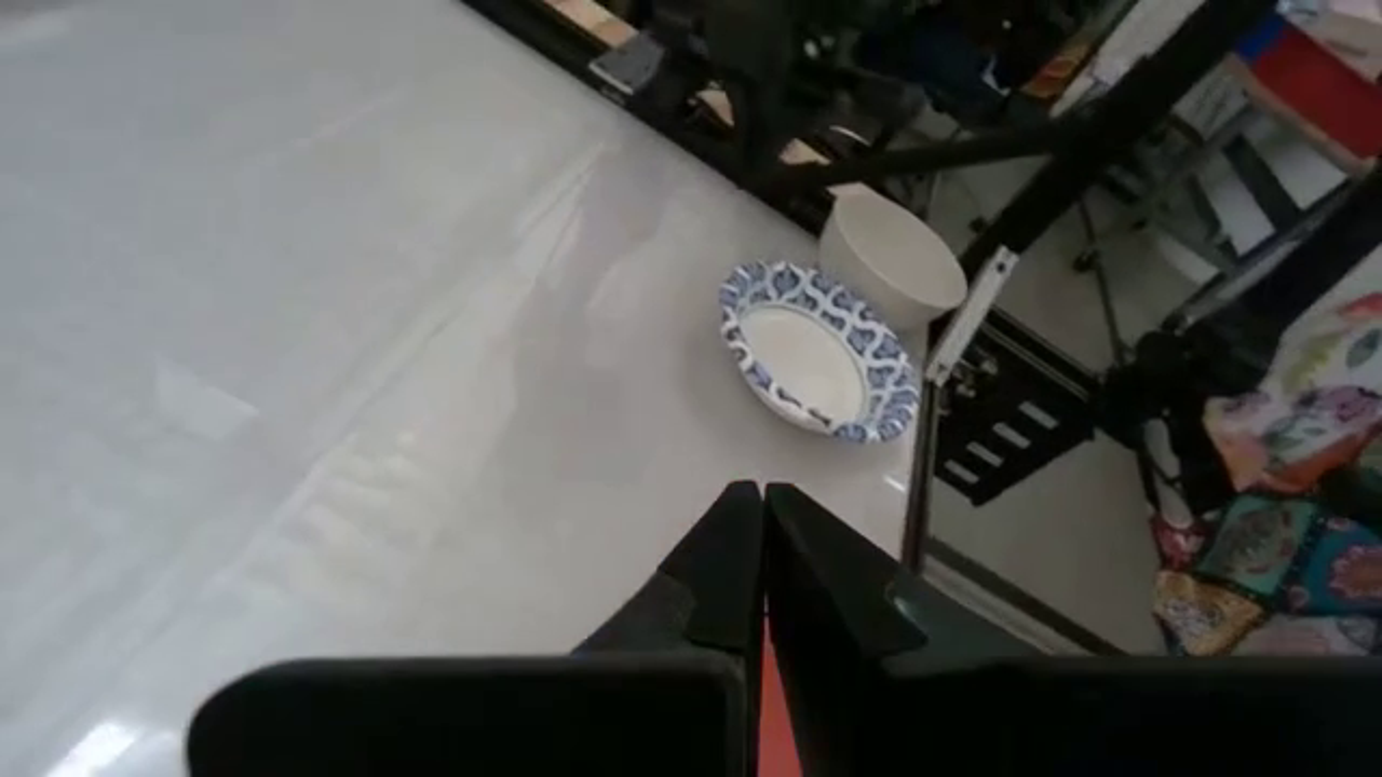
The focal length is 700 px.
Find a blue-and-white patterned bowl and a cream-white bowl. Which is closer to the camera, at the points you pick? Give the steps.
Blue-and-white patterned bowl: at (780, 290), depth: about 61.6 cm
Cream-white bowl: at (899, 281), depth: about 68.3 cm
Comparison: 61.6 < 68.3
Closer: blue-and-white patterned bowl
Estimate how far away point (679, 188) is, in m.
0.711
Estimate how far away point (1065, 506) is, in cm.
226.1
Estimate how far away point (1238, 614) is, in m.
1.977
